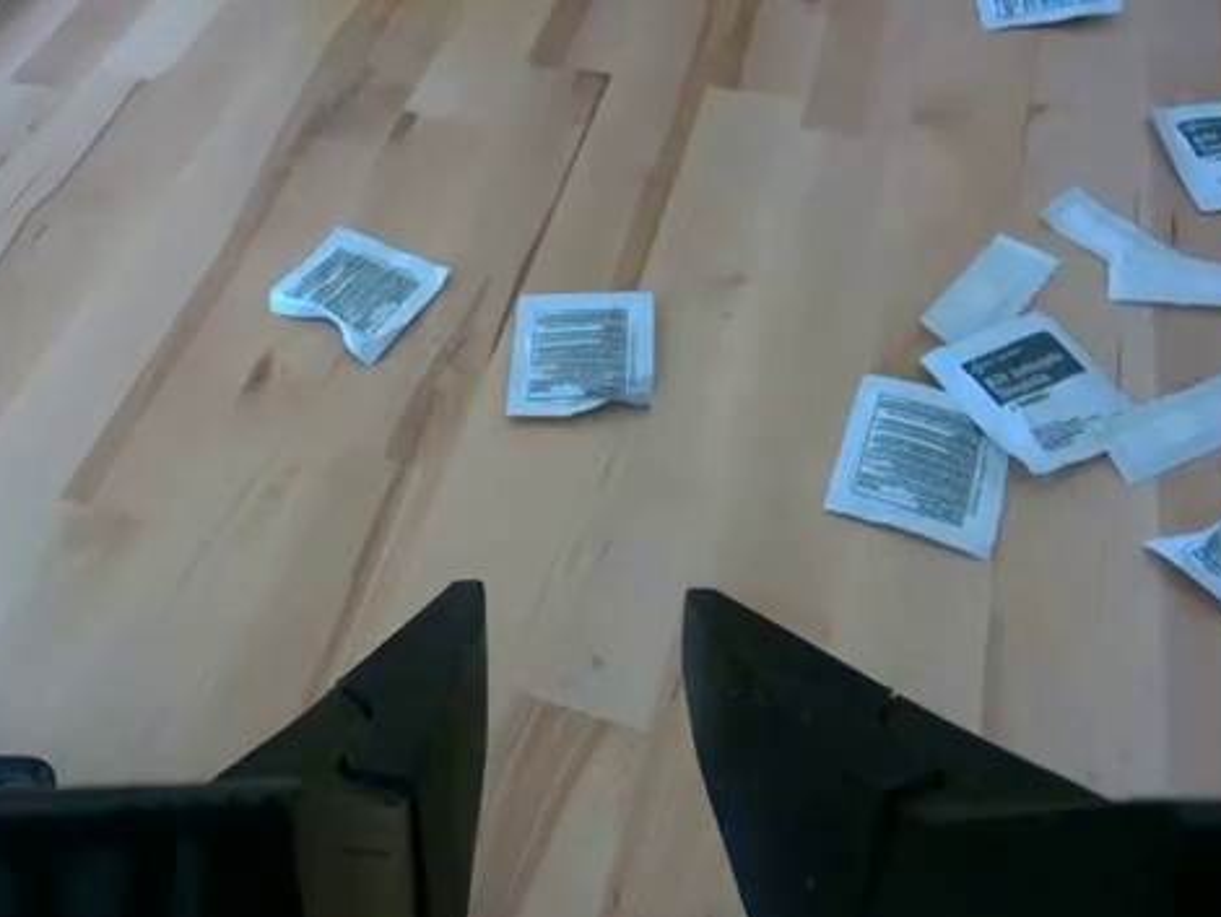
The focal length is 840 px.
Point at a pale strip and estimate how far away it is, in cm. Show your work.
Position in the image: (1198, 419)
Endpoints: (1182, 393), (1206, 454)
Size in the image = sqrt((1206 - 1182)**2 + (454 - 393)**2) = 66 px
Physical size ~ 2.1 cm
Depth = focal length * physical size / size in the image = 840 * 2.1 / 66 = 26.7 cm
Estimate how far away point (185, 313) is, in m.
0.336
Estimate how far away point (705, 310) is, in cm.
31.1
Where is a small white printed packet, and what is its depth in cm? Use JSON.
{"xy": [362, 287], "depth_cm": 33.0}
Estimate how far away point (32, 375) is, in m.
0.329
